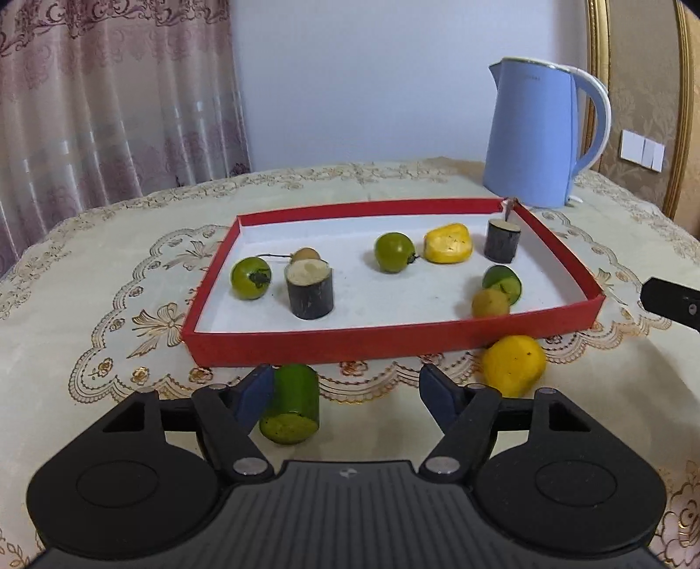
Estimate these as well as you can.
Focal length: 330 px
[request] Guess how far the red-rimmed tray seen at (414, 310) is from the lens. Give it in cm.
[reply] 24.8
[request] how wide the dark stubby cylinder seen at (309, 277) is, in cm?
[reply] 3.2
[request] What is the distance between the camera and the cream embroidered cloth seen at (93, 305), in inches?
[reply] 10.7
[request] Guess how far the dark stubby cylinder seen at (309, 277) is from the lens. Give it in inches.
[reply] 9.0
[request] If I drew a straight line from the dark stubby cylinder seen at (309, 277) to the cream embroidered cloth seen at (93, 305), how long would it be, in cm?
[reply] 24.9
